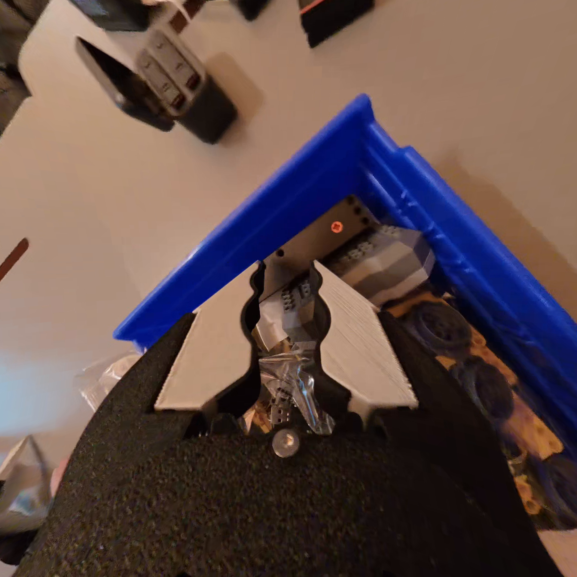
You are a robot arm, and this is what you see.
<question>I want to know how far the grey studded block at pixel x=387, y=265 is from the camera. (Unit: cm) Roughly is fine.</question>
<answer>Approximately 13 centimeters</answer>
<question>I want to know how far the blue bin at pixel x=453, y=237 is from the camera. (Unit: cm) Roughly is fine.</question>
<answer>Approximately 12 centimeters</answer>
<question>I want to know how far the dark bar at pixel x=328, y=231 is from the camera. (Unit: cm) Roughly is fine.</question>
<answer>Approximately 15 centimeters</answer>
